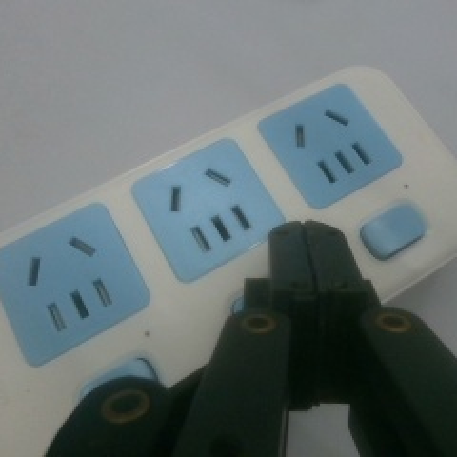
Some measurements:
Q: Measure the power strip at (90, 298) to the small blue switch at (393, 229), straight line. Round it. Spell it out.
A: eight centimetres
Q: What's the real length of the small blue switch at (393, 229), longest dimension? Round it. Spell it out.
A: two centimetres
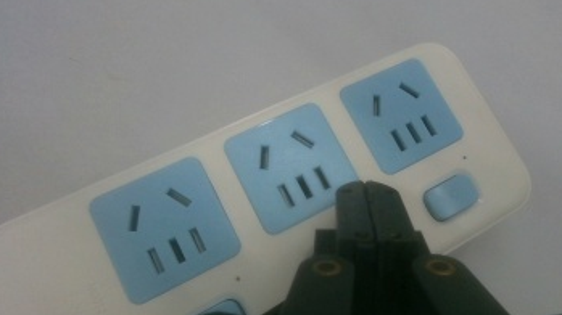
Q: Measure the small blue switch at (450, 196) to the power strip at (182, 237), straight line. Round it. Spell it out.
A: eight centimetres
